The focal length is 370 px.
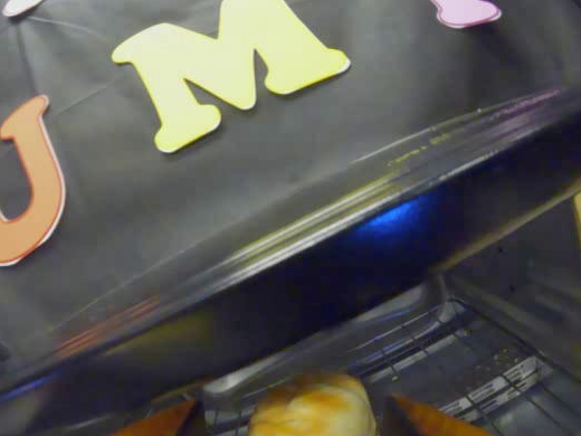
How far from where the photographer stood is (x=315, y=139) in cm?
54.8

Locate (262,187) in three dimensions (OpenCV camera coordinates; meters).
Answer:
(-0.043, -0.053, 0.542)

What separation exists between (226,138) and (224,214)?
0.445 ft

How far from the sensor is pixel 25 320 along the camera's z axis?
0.53 metres

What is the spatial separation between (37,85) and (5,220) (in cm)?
30.4

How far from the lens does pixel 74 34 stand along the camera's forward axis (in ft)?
1.73

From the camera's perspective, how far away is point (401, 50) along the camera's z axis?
0.55 meters

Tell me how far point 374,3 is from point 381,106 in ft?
0.85

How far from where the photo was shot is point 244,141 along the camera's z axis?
0.54 metres

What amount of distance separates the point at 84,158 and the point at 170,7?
36.1cm

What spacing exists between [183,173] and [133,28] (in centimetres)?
35.5

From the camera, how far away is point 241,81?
548mm

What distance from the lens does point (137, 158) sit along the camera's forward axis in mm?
538

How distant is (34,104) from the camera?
0.53 meters

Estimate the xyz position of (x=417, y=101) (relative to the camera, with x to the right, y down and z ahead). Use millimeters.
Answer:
(210, -228, 550)

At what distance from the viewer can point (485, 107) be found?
55.3cm

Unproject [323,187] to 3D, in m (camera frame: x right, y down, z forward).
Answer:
(0.048, -0.052, 0.526)

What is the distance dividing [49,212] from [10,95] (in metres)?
0.32
